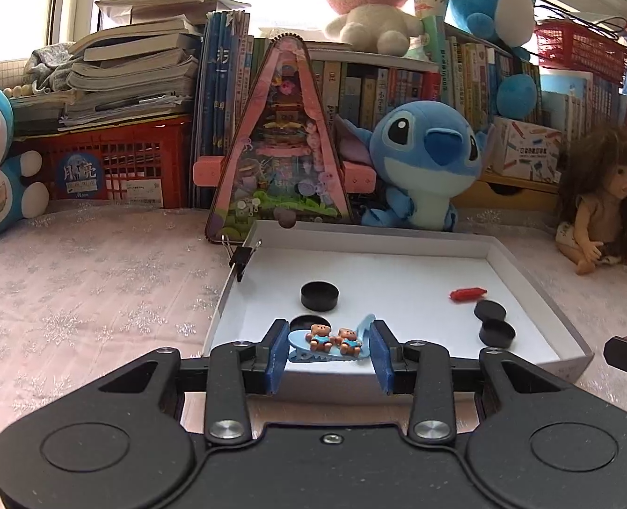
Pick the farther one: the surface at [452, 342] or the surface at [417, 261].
the surface at [417, 261]
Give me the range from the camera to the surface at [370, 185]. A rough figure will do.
428 millimeters
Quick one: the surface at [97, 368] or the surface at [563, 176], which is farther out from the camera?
the surface at [563, 176]
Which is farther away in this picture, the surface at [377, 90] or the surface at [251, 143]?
the surface at [377, 90]
